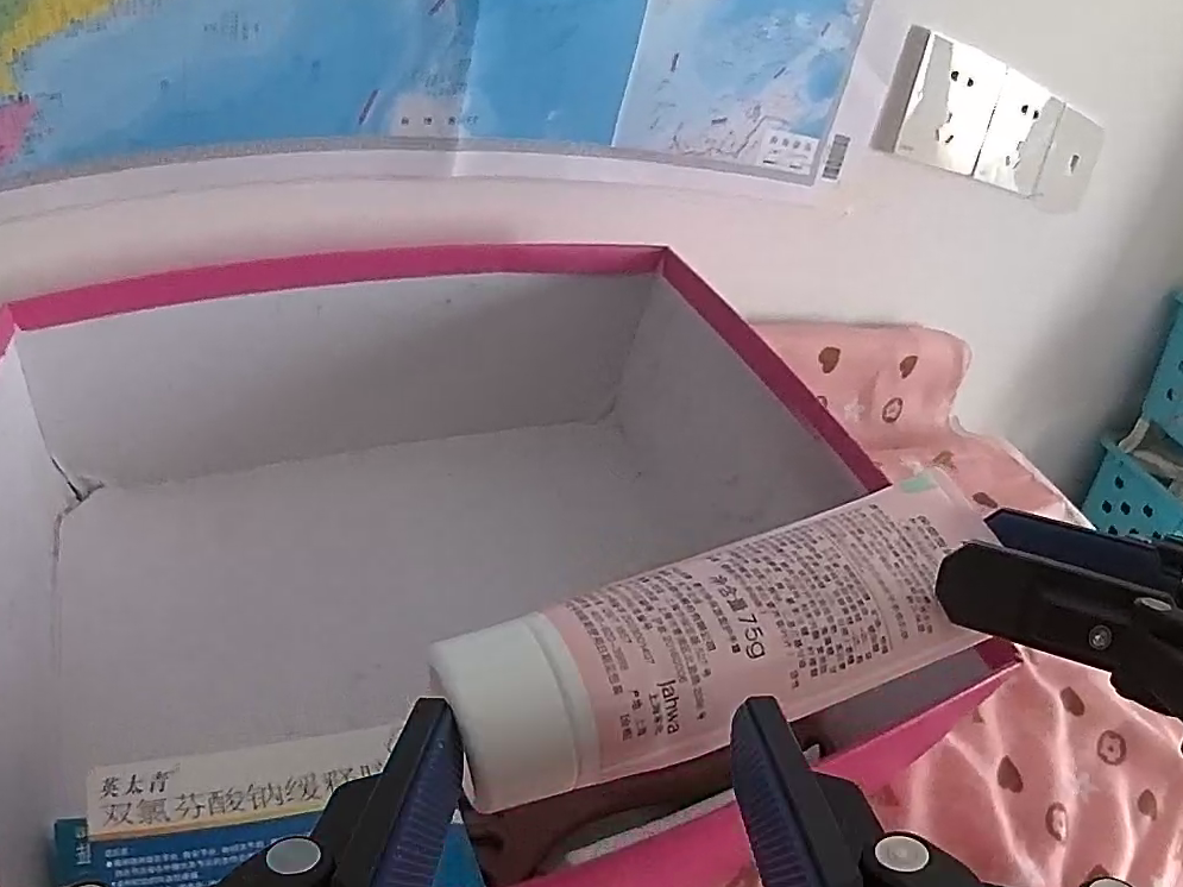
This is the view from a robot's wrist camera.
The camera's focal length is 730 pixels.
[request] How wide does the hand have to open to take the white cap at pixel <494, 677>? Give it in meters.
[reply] 0.018 meters
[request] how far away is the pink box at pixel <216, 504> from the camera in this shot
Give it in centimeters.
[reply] 29.2 centimeters
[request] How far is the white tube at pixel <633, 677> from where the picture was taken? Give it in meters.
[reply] 0.122 meters
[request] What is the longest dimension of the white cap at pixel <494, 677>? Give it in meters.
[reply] 0.030 meters
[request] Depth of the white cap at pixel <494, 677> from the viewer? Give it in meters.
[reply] 0.117 meters
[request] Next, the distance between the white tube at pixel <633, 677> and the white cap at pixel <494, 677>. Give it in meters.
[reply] 0.024 meters
